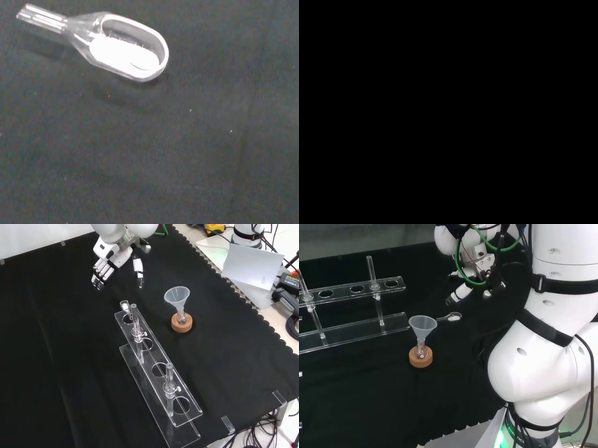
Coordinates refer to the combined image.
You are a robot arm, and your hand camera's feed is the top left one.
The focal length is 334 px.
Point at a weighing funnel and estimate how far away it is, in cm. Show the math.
Position in the image: (123, 46)
Edge pixels: (21, 7), (167, 63)
Size in pixels = √((167 − 21)² + (63 − 7)²) = 156 px
Actual size ≈ 10.9 cm
Depth = focal length × actual size ÷ size in pixels = 334 × 10.9 ÷ 156 = 23.3 cm
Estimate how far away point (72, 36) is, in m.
0.222
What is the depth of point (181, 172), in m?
0.201
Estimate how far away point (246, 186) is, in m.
0.201
